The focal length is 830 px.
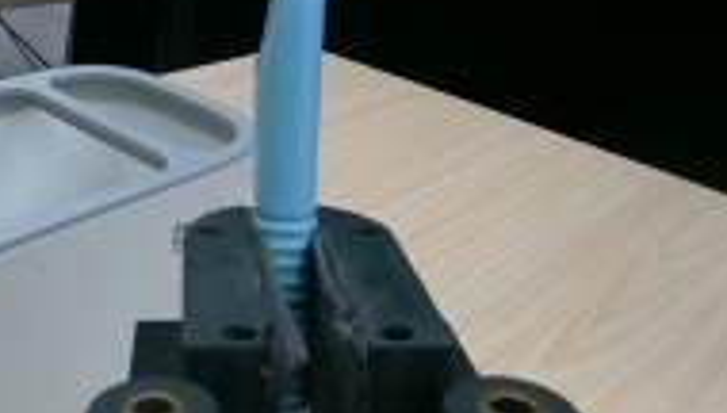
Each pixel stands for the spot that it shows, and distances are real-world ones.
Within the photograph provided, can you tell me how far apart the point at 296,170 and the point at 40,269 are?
0.091 metres

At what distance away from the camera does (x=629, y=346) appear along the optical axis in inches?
15.27

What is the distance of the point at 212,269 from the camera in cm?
9.2

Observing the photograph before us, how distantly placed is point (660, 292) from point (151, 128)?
0.284m

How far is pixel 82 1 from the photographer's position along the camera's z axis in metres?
1.365

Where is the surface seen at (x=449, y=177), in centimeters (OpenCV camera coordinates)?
(4.8, -1.7, 50.7)

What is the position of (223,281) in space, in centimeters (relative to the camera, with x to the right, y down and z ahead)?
(-1.5, 0.8, 9.0)

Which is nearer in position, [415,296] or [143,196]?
[415,296]

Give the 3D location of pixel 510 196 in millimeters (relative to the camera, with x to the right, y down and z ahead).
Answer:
(81, -5, 497)

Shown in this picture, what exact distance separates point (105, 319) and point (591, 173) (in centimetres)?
40.6

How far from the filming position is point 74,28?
1.383 meters

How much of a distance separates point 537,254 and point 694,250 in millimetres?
95

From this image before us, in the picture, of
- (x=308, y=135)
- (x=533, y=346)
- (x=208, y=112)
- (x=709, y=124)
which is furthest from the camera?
(x=709, y=124)

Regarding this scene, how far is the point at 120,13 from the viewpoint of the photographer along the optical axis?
1.409 meters

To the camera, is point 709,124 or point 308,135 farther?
point 709,124

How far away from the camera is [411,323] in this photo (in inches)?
3.27

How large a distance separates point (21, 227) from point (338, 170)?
331 millimetres

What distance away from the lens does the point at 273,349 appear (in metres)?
0.081

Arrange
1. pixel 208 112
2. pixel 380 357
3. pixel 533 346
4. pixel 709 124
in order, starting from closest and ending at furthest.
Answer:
pixel 380 357 < pixel 208 112 < pixel 533 346 < pixel 709 124

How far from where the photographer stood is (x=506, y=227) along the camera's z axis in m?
0.464

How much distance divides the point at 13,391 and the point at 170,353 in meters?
0.110

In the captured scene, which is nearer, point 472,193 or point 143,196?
point 143,196

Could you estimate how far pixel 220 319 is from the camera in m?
0.081
